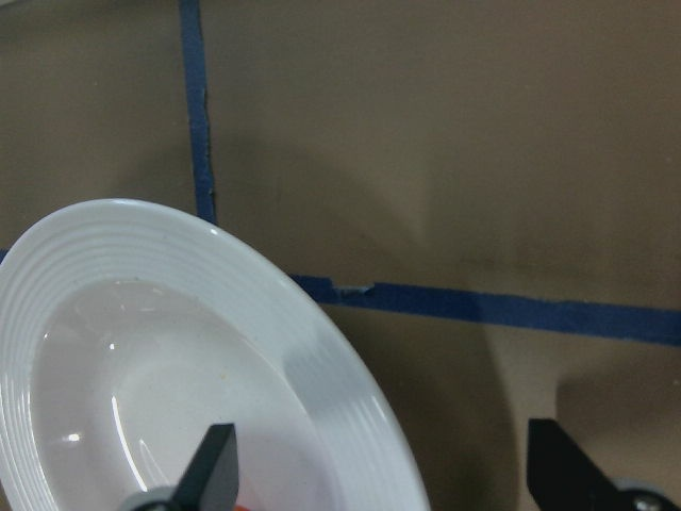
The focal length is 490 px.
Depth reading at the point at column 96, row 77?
207 millimetres
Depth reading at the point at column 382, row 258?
162 millimetres
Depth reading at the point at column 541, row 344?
145 millimetres
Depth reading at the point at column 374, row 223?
161 millimetres
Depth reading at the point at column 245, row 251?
147 millimetres
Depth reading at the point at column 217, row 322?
176 millimetres
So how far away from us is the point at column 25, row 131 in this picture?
235 millimetres
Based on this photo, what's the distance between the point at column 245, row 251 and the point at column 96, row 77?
120 millimetres
